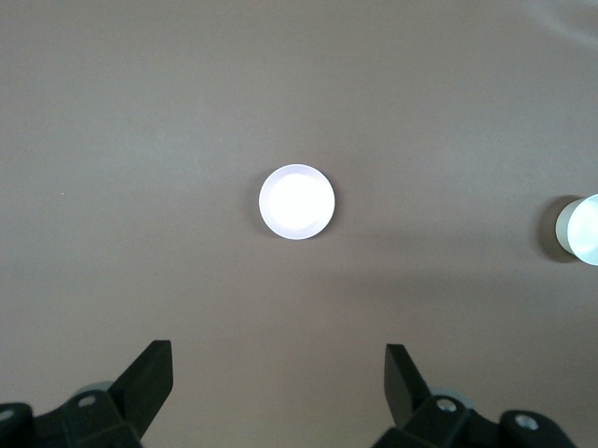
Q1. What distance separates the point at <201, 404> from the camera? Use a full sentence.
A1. The distance between the lens and the point at <201, 404> is 25.4 in.

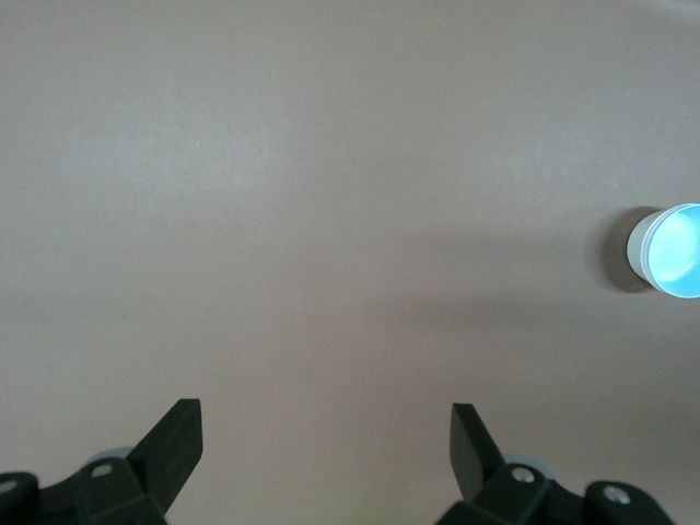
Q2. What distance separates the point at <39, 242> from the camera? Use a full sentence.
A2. The distance between the lens and the point at <39, 242> is 21.9 in.

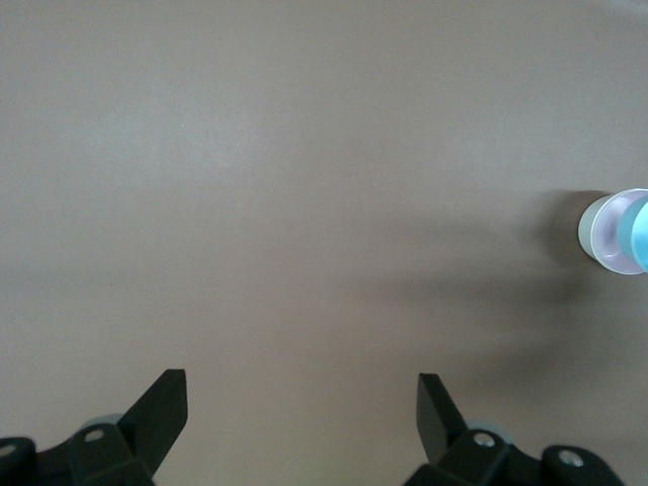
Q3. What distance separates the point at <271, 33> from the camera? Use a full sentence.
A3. The distance between the lens and the point at <271, 33> is 20.8 in.

